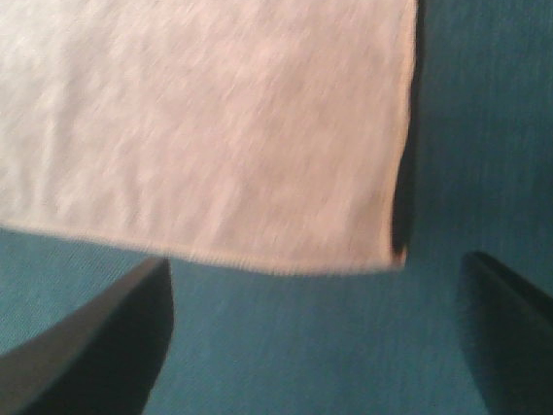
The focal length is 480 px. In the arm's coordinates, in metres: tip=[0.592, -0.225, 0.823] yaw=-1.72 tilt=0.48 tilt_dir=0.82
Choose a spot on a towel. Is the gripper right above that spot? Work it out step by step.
Towel: pixel (203, 94)
Spot straight below the gripper: (384, 227)
Offset right in the picture ≈ -0.084 m
Offset up in the picture ≈ 0.053 m
Picture right, in the arm's axes = (cos(yaw), sin(yaw)) = (cos(-1.72), sin(-1.72)) = (-0.149, -0.989)
Picture up, in the arm's axes = (-sin(yaw), cos(yaw)) = (0.989, -0.149)
Move = offset right × picture right + offset up × picture up = -0.084 × (-0.149, -0.989) + 0.053 × (0.989, -0.149) = (0.065, 0.075) m
Target = tip + move = (0.592, -0.225) + (0.065, 0.075) = (0.657, -0.150) m
Distance to move = √(0.065² + 0.075²) = 0.099 m
Lined up (within 0.02 m)? 0.099 ≥ 0.02, so no
